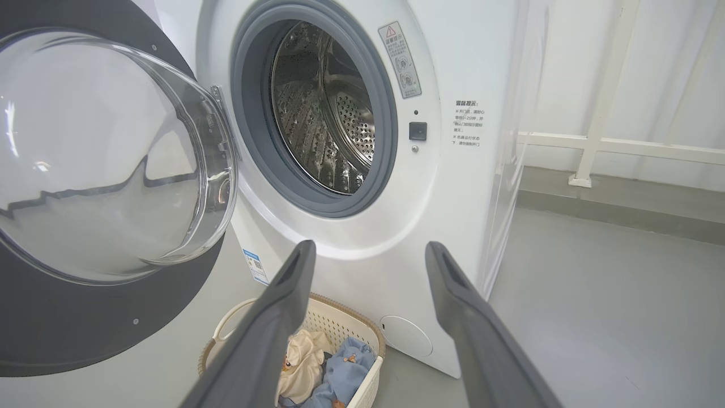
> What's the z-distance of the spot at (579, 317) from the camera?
approx. 62.9 centimeters
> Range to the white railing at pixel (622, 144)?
approx. 90.0 centimeters
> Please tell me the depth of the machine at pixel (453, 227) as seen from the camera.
approx. 36.0 centimeters
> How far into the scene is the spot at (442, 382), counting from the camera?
approx. 53.7 centimeters
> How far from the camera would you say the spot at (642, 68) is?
approx. 82.9 centimeters
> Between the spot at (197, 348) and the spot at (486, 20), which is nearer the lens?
the spot at (486, 20)
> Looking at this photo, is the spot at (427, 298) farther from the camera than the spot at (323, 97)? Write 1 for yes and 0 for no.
0
